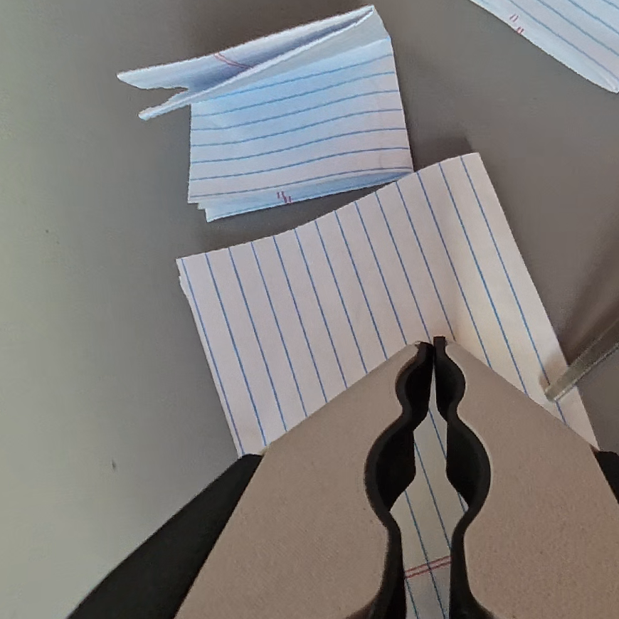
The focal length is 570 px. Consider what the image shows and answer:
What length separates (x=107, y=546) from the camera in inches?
6.40

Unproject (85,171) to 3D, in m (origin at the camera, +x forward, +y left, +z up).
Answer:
(0.208, 0.064, 0.040)

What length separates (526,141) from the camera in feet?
0.539

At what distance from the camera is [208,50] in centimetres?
20.9

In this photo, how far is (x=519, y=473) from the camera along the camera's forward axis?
8.3 cm

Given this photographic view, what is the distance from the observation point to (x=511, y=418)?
9.6 centimetres

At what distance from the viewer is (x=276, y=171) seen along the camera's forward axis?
0.185m

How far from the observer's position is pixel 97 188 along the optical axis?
20.4 centimetres

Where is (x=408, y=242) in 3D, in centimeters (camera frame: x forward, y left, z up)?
(16.5, -3.0, 1.8)

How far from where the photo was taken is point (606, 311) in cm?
14.0

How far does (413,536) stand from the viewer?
137 mm
